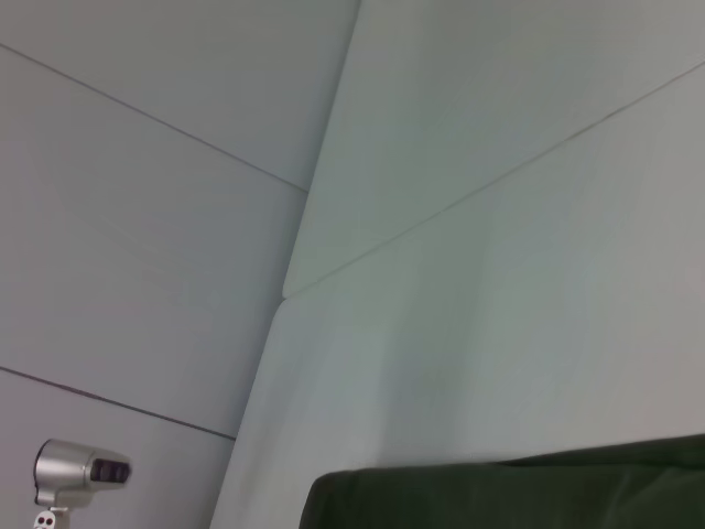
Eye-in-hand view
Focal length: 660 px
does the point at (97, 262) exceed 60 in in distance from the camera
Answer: No
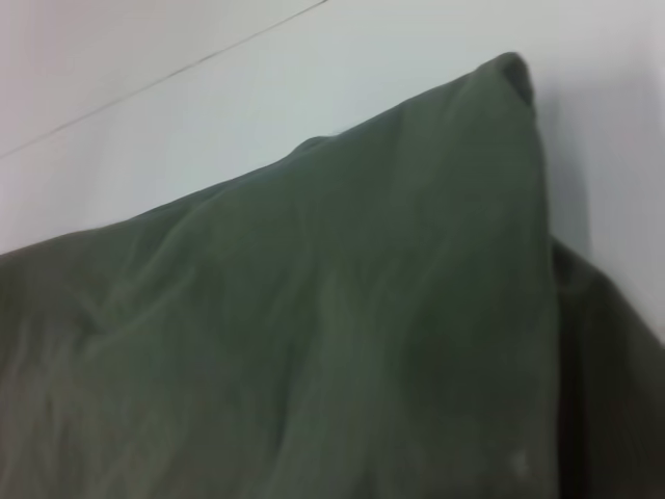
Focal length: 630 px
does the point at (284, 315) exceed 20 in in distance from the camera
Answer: No
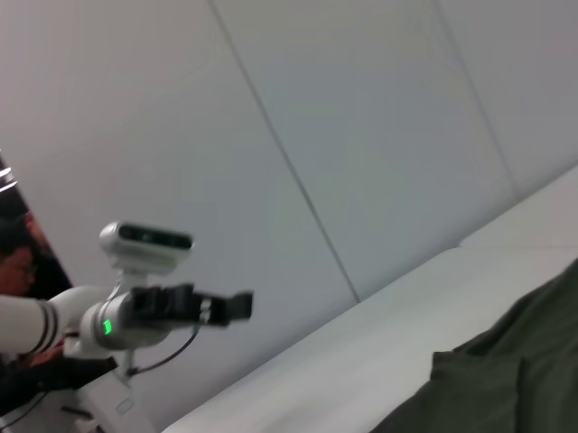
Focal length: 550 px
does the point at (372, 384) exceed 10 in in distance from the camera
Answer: Yes
